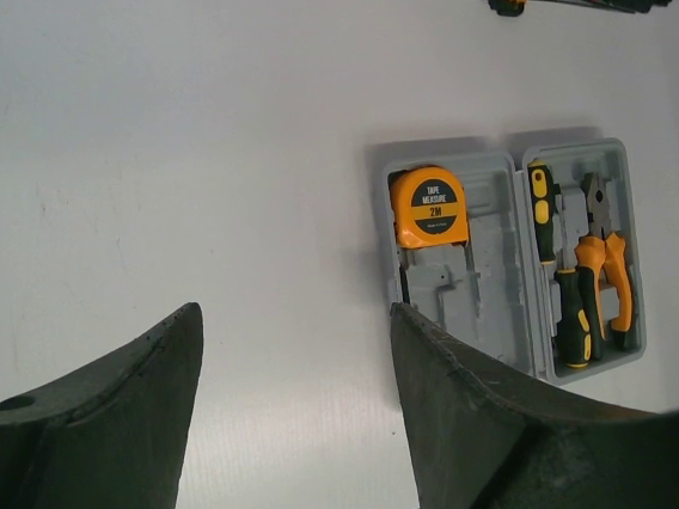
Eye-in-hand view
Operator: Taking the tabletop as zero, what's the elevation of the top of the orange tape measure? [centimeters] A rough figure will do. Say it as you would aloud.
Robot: Three centimetres
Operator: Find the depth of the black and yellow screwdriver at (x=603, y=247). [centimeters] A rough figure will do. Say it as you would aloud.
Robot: Forty centimetres
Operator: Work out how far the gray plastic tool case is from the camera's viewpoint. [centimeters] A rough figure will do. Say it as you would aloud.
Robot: Thirty-eight centimetres
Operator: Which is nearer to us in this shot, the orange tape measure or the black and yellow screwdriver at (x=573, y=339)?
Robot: The orange tape measure
